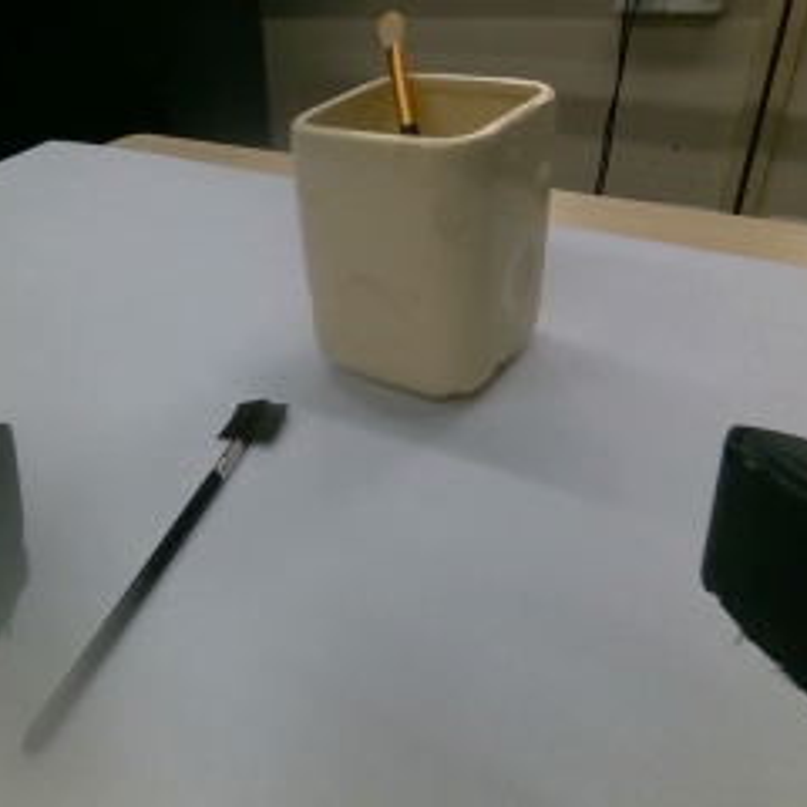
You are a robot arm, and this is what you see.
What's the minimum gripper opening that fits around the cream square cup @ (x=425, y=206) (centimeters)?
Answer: Around 9.4 cm
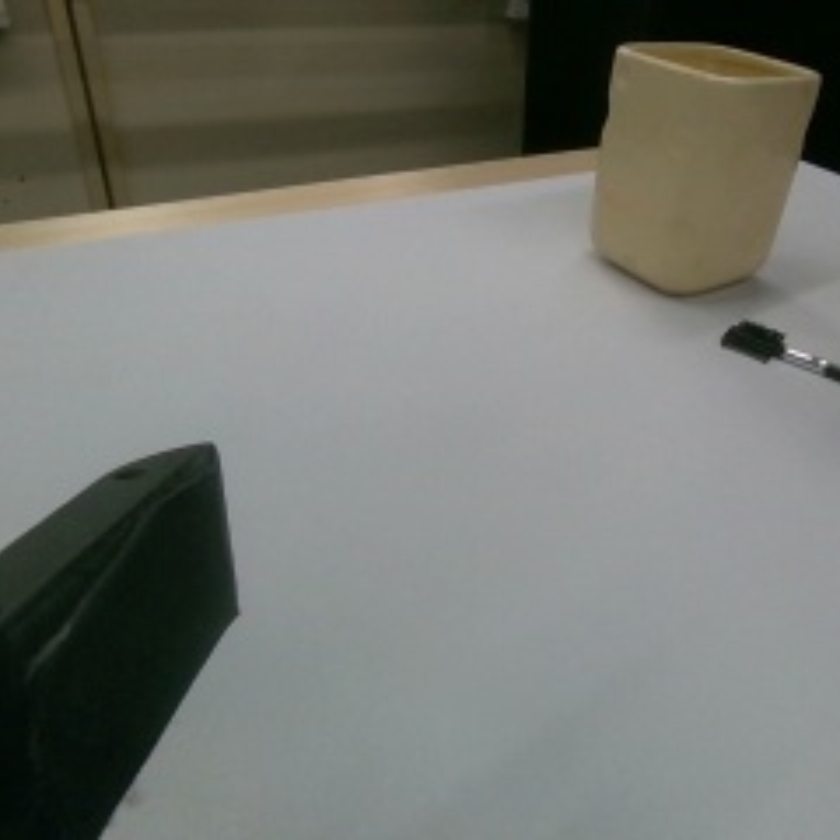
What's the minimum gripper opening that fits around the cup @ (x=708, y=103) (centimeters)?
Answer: Around 9.9 cm
